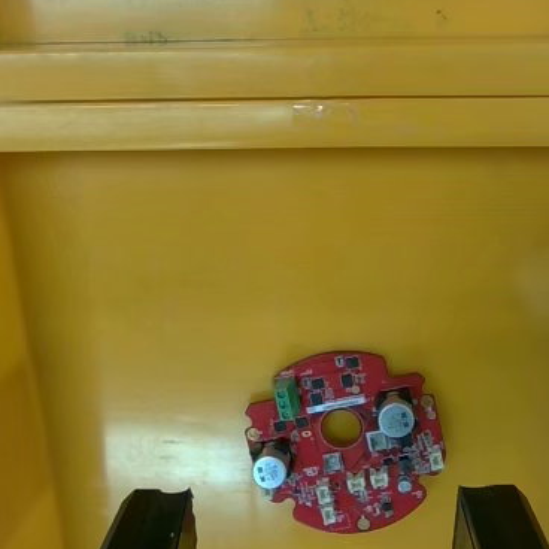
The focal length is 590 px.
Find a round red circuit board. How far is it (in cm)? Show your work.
Pixel: (345, 440)
Opposite edges: (256, 462), (437, 420)
Apparent size = sqrt((437 - 256)**2 + (462 - 420)**2) = 186 px
Real size ~ 8.6 cm
Depth = focal length * real size / apparent size = 590 * 8.6 / 186 = 27.3 cm
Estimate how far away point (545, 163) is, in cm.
24.7
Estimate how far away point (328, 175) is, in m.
0.251
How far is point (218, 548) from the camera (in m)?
0.308
